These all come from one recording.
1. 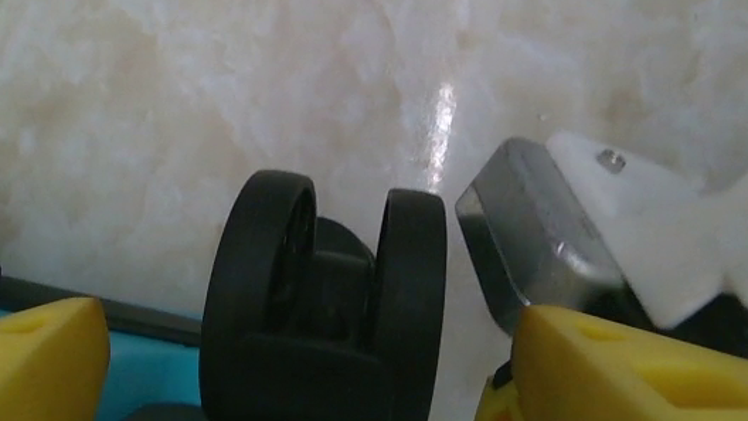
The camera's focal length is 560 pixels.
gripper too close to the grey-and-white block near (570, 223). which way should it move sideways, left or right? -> left
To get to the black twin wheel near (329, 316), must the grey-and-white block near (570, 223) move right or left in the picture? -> left
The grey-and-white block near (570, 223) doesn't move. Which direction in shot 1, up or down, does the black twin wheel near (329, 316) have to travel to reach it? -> up
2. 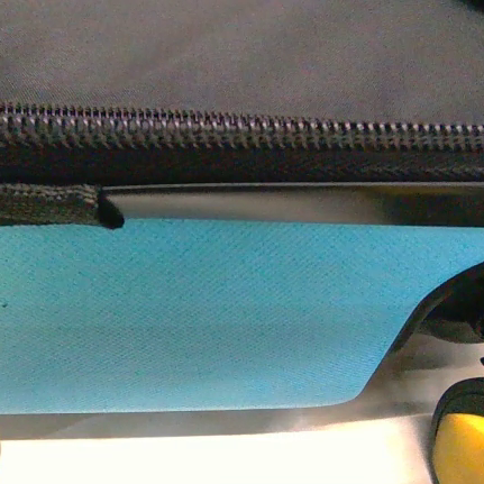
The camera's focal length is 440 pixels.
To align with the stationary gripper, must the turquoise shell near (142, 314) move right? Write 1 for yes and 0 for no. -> 1
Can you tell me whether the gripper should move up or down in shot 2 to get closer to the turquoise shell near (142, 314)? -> up
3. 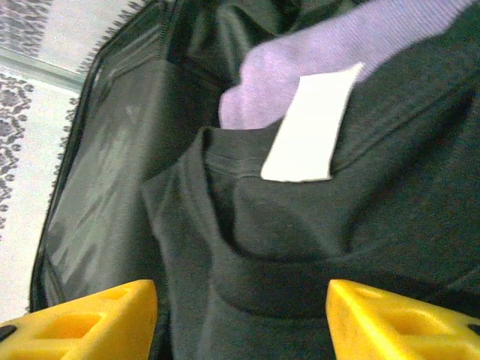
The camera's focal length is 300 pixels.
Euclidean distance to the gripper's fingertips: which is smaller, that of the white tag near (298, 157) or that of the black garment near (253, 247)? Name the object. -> the black garment
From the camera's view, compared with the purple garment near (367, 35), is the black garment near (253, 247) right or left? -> left
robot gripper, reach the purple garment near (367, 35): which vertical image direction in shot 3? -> up
